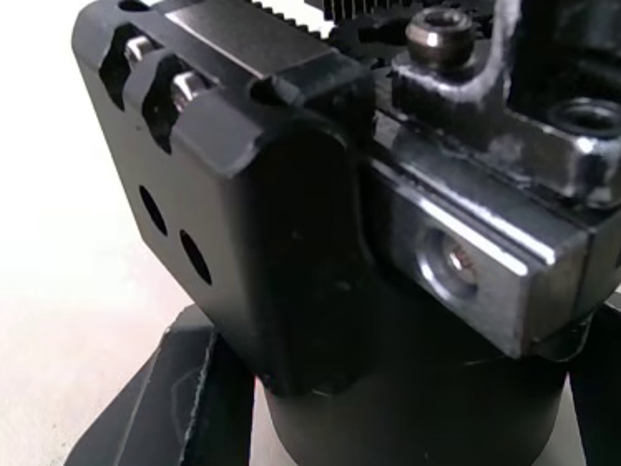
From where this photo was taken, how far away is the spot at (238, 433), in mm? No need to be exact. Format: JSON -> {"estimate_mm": 78}
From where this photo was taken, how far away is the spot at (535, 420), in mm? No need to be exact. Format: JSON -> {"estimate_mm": 81}
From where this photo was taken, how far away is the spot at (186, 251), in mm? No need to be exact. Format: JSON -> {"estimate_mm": 67}
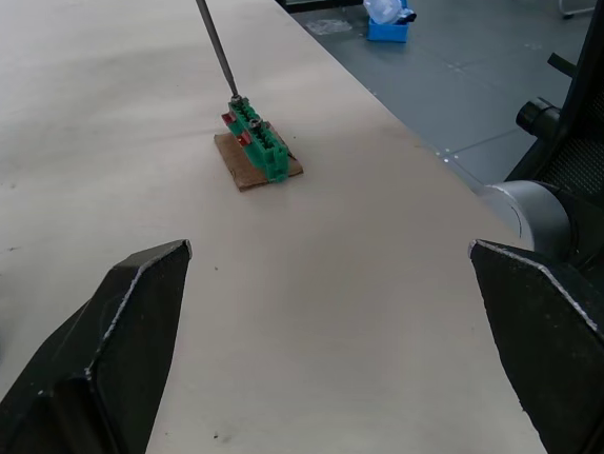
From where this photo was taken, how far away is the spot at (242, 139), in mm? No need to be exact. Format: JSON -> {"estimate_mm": 182}
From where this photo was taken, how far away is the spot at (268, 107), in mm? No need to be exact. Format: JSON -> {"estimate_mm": 218}
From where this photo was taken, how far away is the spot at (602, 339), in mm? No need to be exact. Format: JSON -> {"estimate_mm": 61}
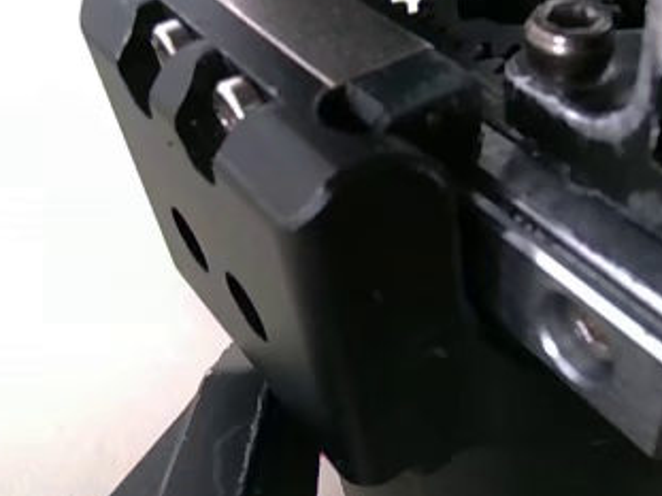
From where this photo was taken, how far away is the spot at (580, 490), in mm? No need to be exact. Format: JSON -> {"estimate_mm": 74}
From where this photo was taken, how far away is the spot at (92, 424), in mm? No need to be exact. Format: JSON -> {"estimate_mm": 124}
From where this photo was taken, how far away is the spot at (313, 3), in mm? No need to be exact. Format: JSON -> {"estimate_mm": 66}
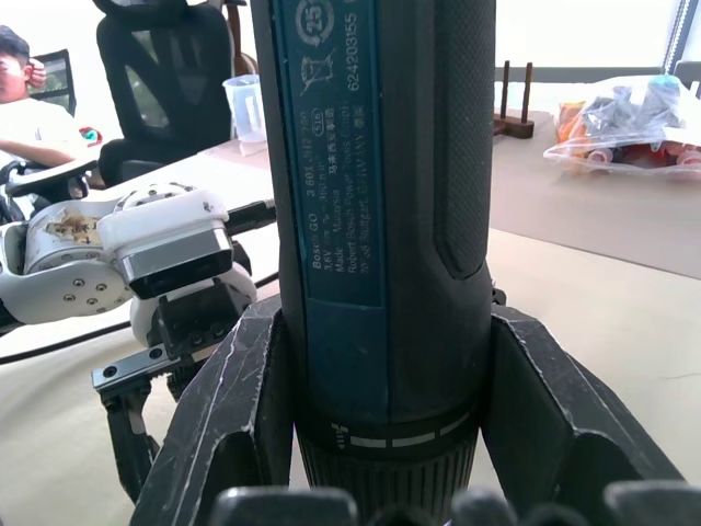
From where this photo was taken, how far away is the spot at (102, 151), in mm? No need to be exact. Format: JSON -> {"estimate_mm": 1312}
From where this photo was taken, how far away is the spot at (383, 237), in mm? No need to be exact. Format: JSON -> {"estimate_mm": 61}
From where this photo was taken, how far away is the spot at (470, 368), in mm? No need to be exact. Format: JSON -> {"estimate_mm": 72}
